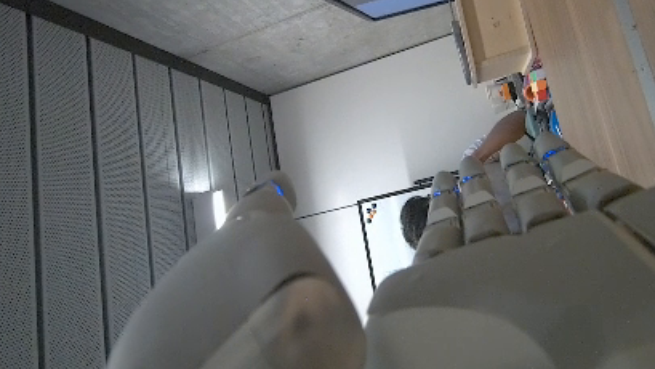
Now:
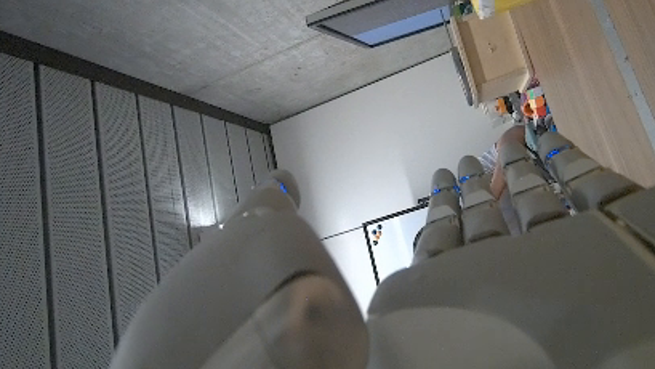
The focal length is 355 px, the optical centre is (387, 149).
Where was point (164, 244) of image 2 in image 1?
[157, 215]
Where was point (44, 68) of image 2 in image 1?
[36, 19]
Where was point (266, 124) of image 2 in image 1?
[266, 94]
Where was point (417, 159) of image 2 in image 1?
[415, 140]
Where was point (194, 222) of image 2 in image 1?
[188, 187]
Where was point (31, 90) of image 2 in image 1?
[22, 42]
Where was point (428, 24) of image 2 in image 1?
[434, 0]
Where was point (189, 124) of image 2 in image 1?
[187, 89]
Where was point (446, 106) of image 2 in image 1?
[447, 88]
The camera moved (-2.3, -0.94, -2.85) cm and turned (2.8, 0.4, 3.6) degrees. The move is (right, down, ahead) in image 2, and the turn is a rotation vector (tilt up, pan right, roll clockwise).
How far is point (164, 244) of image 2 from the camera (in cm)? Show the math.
Match in image 1: (157, 215)
Lens distortion: small, but non-square pixels can throw off triangulation
Estimated depth ≈ 159.5 cm
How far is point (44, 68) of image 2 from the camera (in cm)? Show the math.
Match in image 1: (36, 19)
Lens distortion: small, but non-square pixels can throw off triangulation
Estimated depth ≈ 134.3 cm
